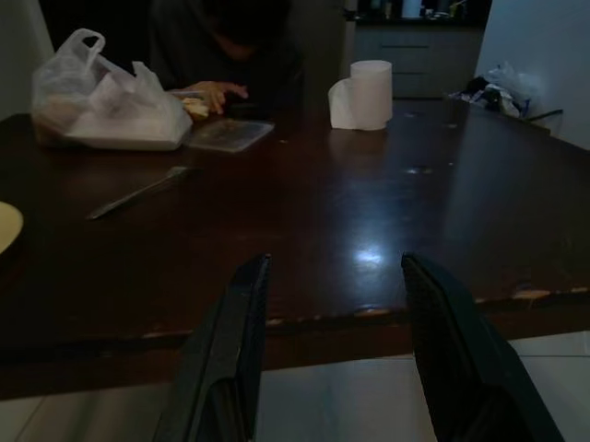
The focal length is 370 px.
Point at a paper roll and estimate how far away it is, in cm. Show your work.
Position in the image: (370, 95)
Opposite edges: (327, 95), (392, 95)
Span in the image = 392 − 327 = 65 px
Actual span ≈ 13.0 cm
Distance = focal length × actual span / span in the image = 370 × 13.0 / 65 = 74.0 cm
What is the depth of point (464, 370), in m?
0.072
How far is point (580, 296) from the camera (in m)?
0.285
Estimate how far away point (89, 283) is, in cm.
30.3
